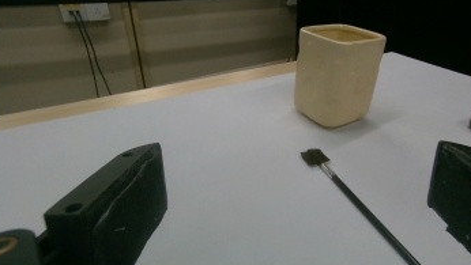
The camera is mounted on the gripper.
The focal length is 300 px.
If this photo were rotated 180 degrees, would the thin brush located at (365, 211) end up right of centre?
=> no
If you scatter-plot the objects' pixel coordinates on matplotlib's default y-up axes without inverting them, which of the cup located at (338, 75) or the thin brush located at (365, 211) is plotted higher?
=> the thin brush
